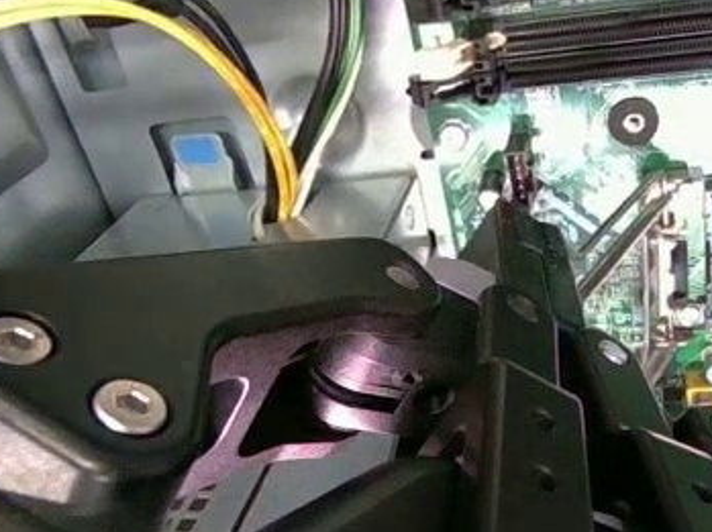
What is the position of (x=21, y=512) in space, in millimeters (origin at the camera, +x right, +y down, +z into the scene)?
(-29, 21, 72)

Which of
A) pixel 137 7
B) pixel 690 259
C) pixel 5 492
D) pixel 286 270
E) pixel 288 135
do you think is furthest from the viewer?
pixel 288 135

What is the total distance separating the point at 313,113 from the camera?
197mm

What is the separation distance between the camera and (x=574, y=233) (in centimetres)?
20.7

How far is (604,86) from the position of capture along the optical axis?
0.608 feet

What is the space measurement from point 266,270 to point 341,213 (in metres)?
0.11

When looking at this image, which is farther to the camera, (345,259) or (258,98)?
(258,98)

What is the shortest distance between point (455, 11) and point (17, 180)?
5.04 inches

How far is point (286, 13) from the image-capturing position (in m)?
0.21

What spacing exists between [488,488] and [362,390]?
0.04 meters

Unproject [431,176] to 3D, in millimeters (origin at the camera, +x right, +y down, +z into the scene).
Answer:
(21, -24, 221)

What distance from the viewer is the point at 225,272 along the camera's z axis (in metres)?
0.10

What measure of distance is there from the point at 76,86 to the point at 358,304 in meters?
0.17

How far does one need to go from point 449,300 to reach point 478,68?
0.07 m

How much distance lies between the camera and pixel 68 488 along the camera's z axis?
70 millimetres

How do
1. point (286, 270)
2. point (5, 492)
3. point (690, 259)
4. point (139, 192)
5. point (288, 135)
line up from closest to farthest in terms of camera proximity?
point (5, 492), point (286, 270), point (690, 259), point (288, 135), point (139, 192)

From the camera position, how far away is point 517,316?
0.388 ft

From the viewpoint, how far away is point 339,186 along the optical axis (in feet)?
0.74

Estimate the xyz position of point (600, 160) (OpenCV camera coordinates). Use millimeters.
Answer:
(60, -26, 195)

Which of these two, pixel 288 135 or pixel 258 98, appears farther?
pixel 288 135

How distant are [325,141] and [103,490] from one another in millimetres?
144

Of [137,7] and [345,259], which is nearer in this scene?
[345,259]

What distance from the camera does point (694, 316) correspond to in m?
0.21
